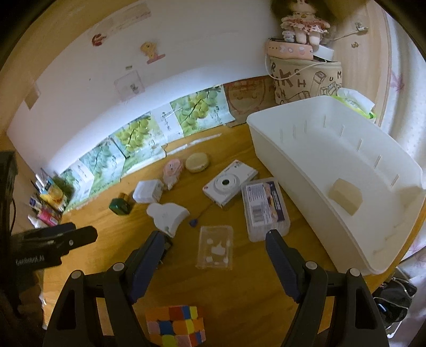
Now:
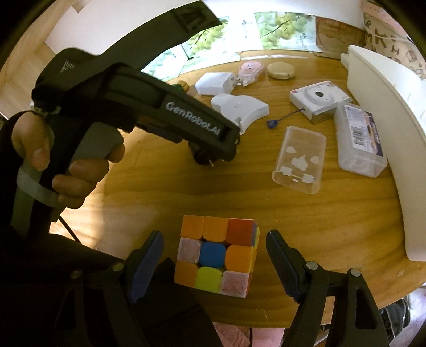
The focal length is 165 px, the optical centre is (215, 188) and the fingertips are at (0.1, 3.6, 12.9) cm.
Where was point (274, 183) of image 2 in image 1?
[201, 270]
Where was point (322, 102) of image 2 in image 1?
[228, 190]
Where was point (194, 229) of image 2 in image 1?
[152, 315]
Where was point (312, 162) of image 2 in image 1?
[227, 245]
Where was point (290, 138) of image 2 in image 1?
[206, 233]
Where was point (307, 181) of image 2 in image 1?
[226, 261]
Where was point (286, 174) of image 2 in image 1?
[209, 261]
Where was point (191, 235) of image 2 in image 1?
[151, 319]
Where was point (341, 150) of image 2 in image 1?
[248, 228]
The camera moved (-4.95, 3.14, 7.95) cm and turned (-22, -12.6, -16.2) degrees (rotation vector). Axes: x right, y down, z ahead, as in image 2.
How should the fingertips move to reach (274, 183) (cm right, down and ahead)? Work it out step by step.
In image 1: (201, 270)
Lens distortion: too large to triangulate
Depth ≈ 16.6 cm
Right of the camera ≈ 6.2 cm
Down from the camera ≈ -0.6 cm
Offset = (right, down, depth) - fingertips = (6.2, -0.6, 16.6) - (0.1, 3.6, 12.9) = (6.1, -4.2, 3.7) cm
Between the fingers? no
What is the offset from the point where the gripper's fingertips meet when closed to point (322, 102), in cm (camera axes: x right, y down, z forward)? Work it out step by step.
In image 1: (228, 190)
Lens distortion: too large to triangulate
Depth ≈ 15.6 cm
Right of the camera ≈ 13.7 cm
Down from the camera ≈ -11.1 cm
Offset = (right, down, depth) - fingertips = (13.7, -11.1, 15.6) - (0.1, 3.6, 12.9) = (13.6, -14.7, 2.7) cm
Between the fingers? no
